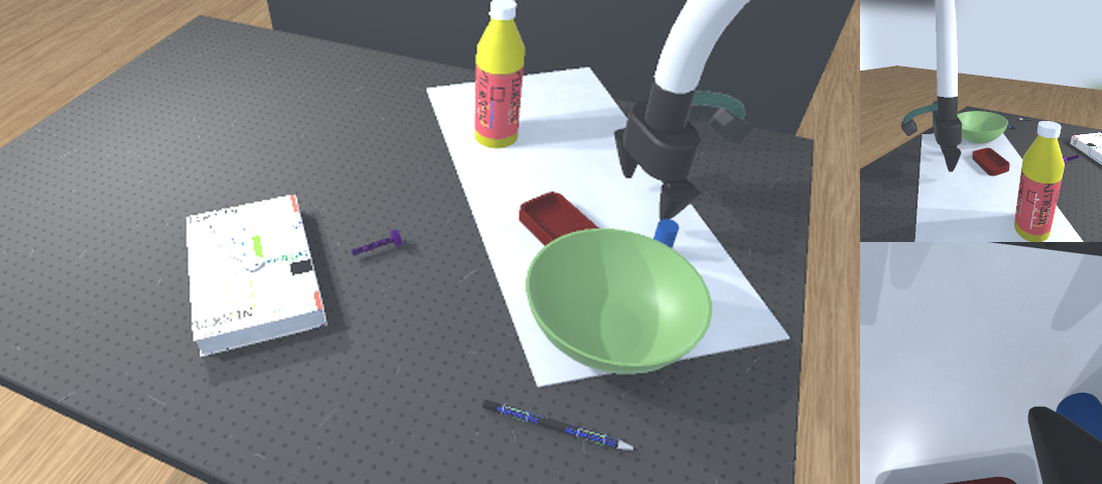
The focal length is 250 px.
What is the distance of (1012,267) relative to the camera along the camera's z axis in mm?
95

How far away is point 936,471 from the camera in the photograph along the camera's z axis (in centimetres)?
15.2

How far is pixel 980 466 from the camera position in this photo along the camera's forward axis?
0.497 ft

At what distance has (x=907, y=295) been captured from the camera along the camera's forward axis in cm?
9.8

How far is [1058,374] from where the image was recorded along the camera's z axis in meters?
0.120

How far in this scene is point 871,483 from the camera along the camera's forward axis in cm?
15.6

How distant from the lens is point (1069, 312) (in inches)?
4.13

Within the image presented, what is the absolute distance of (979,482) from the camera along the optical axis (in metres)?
0.155
